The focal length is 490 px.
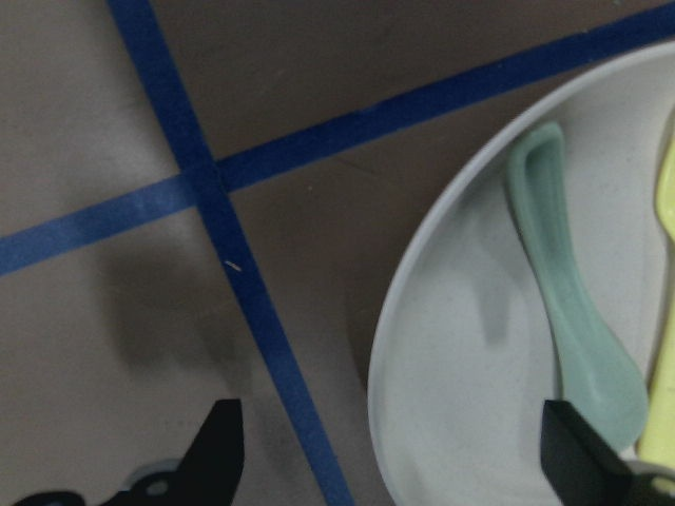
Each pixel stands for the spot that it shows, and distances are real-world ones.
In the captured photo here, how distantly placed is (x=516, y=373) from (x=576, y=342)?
2.6 cm

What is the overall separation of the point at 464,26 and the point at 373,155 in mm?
50

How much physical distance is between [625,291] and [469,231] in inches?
2.93

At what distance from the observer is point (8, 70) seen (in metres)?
0.142

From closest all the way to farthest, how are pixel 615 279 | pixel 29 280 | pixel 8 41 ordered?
pixel 8 41 < pixel 29 280 < pixel 615 279

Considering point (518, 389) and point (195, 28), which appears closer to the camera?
point (195, 28)

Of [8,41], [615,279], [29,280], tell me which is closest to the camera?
[8,41]

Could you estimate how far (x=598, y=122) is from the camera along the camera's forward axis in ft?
0.541

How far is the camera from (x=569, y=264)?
181 mm

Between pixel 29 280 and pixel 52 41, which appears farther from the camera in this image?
pixel 29 280

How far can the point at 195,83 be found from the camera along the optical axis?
15.2 cm

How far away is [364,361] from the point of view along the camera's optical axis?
196 millimetres

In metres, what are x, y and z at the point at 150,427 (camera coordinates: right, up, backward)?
(-0.075, -0.067, -0.188)

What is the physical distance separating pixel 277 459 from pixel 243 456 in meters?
0.079

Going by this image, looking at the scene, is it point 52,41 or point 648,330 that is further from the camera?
point 648,330

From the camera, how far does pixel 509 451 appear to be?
0.690 ft

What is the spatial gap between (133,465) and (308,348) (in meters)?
0.083

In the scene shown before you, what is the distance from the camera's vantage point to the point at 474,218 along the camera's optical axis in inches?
6.74

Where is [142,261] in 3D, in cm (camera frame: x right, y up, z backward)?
(-6.9, -0.3, -16.8)

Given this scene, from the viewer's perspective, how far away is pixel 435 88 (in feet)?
0.536

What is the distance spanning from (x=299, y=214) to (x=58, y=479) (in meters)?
0.138

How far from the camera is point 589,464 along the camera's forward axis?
0.109 metres

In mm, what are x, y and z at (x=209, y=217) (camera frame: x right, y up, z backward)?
(-46, 12, -167)
